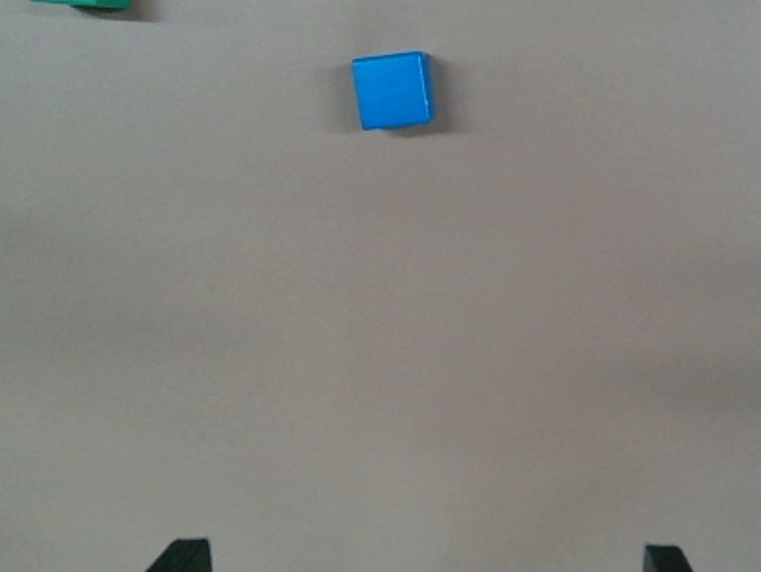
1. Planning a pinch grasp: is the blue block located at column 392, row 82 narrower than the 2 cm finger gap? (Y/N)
N.
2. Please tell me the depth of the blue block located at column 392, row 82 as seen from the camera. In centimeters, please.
Approx. 51.9 cm.
